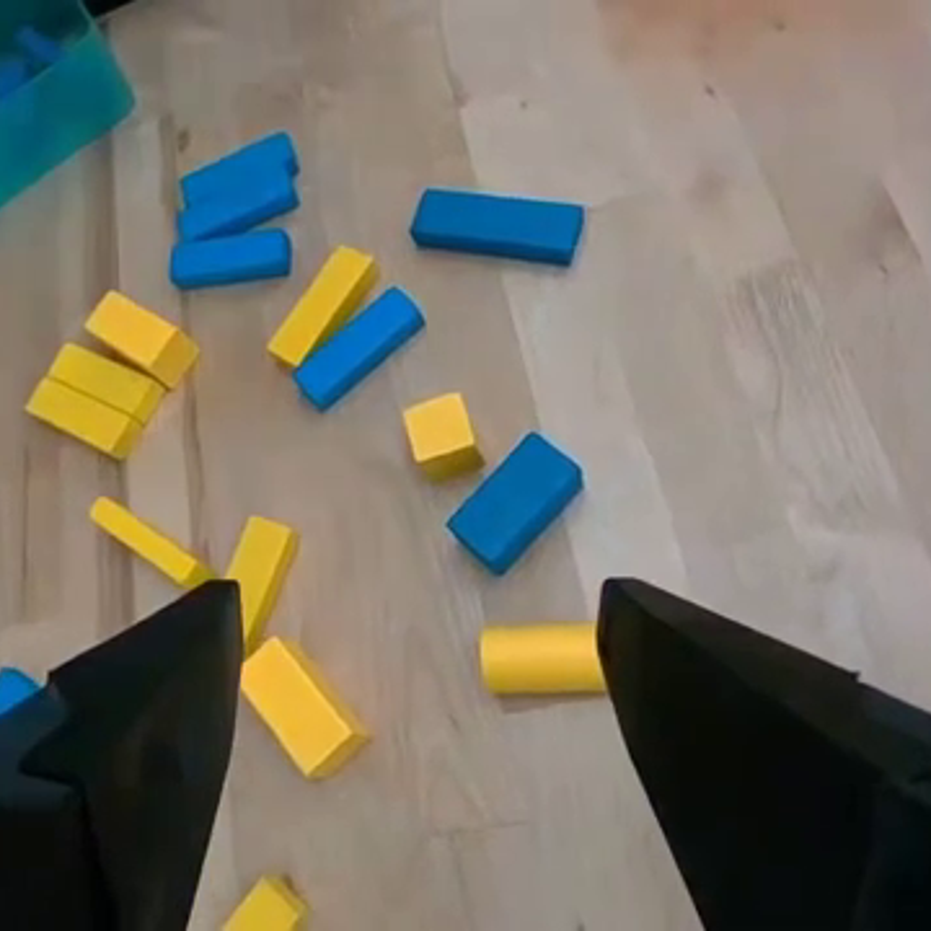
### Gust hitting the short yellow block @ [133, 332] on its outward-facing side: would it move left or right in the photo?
right

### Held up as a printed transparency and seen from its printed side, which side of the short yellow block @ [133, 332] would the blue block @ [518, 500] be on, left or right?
right

